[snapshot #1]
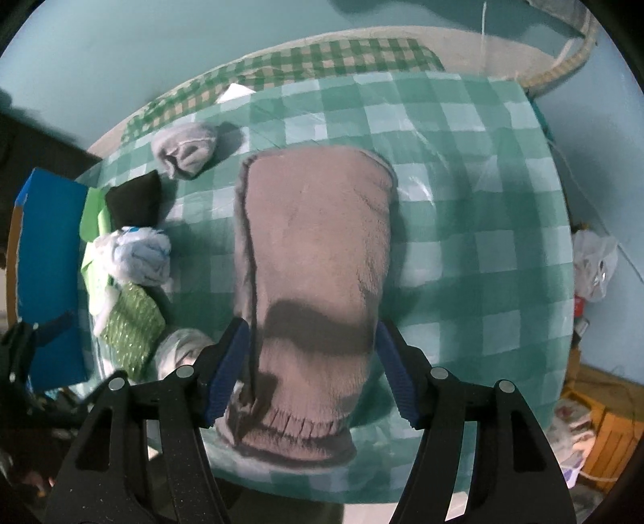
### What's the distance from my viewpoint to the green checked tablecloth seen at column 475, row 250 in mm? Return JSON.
{"estimate_mm": 147}

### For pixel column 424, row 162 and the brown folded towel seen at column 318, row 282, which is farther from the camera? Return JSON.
{"estimate": "pixel column 424, row 162"}

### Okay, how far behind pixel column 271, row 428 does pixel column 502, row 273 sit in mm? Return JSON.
{"estimate_mm": 33}

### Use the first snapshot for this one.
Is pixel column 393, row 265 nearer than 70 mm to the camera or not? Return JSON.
{"estimate": false}

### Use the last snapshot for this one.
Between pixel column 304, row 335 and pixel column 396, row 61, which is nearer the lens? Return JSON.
{"estimate": "pixel column 304, row 335"}

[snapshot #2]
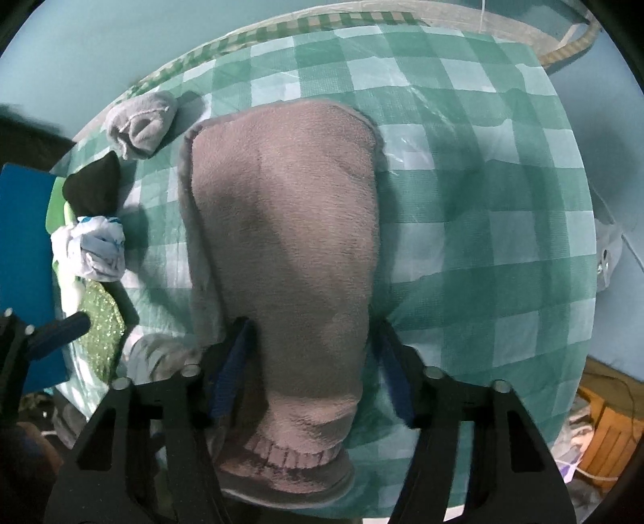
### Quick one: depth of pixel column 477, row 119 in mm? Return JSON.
{"estimate_mm": 111}

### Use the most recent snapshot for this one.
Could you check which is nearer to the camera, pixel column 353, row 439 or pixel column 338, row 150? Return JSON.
{"estimate": "pixel column 338, row 150"}

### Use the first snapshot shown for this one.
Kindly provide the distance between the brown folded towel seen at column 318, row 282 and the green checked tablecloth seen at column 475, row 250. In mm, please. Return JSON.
{"estimate_mm": 114}

